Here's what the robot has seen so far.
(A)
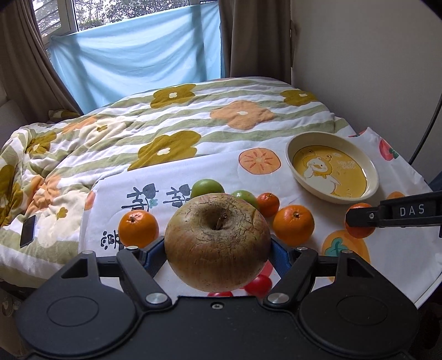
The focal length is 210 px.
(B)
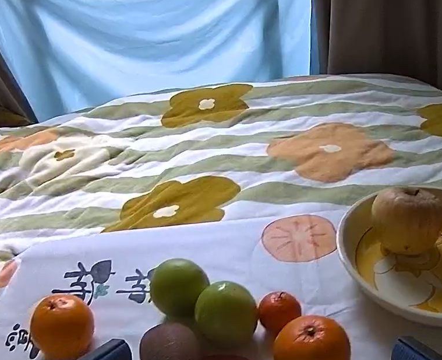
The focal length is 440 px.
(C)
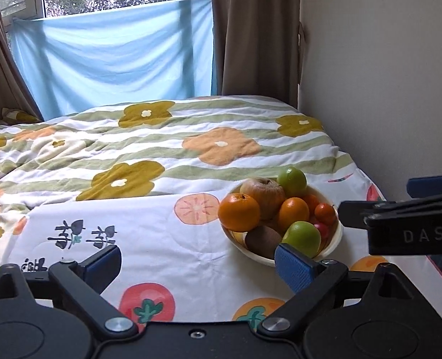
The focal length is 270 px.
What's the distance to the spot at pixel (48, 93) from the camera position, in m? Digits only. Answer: 1.41
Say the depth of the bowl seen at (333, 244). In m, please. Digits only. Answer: 0.36
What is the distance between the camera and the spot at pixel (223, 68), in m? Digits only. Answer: 1.48
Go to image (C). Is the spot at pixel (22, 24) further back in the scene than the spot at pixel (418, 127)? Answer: yes
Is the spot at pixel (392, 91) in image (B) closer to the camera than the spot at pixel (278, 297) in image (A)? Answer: no
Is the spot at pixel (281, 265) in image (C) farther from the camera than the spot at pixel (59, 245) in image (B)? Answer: no
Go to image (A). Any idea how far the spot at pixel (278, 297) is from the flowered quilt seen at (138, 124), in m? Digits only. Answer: 1.03
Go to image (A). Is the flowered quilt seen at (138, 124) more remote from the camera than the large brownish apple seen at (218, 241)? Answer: yes
